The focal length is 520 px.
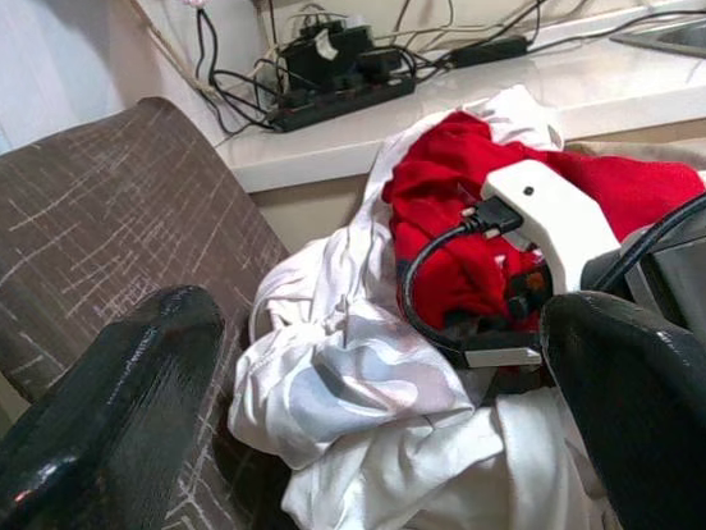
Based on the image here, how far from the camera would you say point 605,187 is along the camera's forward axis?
366 mm

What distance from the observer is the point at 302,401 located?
0.284 meters

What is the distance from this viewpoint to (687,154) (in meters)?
0.441

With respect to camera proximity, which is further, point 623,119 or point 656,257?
point 623,119

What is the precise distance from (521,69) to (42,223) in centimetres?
69.6

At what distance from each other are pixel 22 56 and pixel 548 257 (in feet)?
1.377

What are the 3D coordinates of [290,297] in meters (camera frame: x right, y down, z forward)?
(-0.052, 0.028, 0.423)

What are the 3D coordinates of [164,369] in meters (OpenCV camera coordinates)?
(-0.027, 0.015, 0.072)

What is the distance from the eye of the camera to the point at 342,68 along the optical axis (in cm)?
83.5

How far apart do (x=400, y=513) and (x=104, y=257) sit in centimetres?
25.4

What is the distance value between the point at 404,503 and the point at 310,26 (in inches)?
33.26

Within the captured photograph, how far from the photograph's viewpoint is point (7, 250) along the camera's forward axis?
0.921 ft

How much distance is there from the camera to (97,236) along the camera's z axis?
0.356 m

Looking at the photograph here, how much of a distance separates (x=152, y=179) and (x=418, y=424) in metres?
0.311

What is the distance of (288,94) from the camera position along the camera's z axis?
0.739m

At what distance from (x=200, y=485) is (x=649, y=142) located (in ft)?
1.718

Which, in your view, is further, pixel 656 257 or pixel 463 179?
pixel 463 179

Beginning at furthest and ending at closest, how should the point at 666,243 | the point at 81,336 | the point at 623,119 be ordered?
the point at 623,119 → the point at 81,336 → the point at 666,243

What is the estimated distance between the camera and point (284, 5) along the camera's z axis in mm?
939

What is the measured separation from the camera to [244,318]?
0.477 metres

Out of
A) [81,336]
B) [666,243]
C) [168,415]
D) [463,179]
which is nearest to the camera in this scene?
[168,415]

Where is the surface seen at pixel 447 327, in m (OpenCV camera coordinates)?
(0.061, 0.041, 0.338)

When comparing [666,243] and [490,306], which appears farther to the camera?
[490,306]
